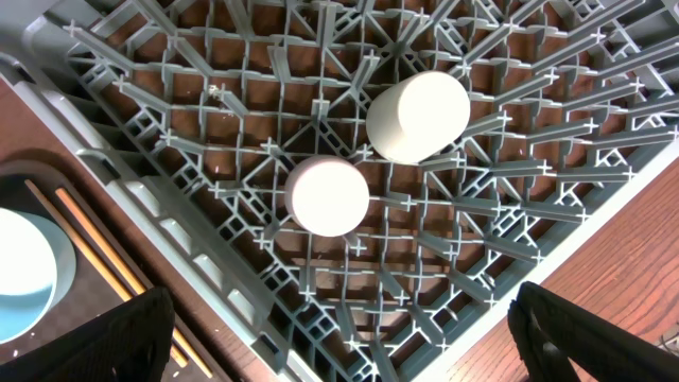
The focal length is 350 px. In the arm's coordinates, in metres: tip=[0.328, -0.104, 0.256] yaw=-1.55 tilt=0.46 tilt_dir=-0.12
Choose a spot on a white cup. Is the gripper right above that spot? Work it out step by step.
White cup: at (418, 113)
Going straight down, the gripper lands at: (319, 231)
Offset right in the picture ≈ 0.072 m
Offset up in the picture ≈ 0.098 m
Picture right, in the arm's axes = (cos(yaw), sin(yaw)) = (cos(-1.55), sin(-1.55)) = (0.021, -1.000)
Picture up, in the arm's axes = (-sin(yaw), cos(yaw)) = (1.000, 0.021)
Move = offset right × picture right + offset up × picture up = 0.072 × (0.021, -1.000) + 0.098 × (1.000, 0.021) = (0.100, -0.070) m
New position = tip + move = (0.328, -0.104) + (0.100, -0.070) = (0.428, -0.174) m
Distance to move = √(0.100² + (-0.070)²) = 0.122 m
Lined up (within 0.02 m)? 0.122 ≥ 0.02, so no
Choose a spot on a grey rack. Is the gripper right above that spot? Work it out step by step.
Grey rack: at (67, 69)
Going straight down, the gripper lands at: (319, 231)
Offset right in the picture ≈ -0.238 m
Offset up in the picture ≈ 0.153 m
Picture right, in the arm's axes = (cos(yaw), sin(yaw)) = (cos(-1.55), sin(-1.55)) = (0.021, -1.000)
Picture up, in the arm's axes = (-sin(yaw), cos(yaw)) = (1.000, 0.021)
Move = offset right × picture right + offset up × picture up = -0.238 × (0.021, -1.000) + 0.153 × (1.000, 0.021) = (0.148, 0.241) m
New position = tip + move = (0.328, -0.104) + (0.148, 0.241) = (0.476, 0.137) m
Distance to move = √(0.148² + 0.241²) = 0.283 m
Lined up (within 0.02 m)? 0.283 ≥ 0.02, so no
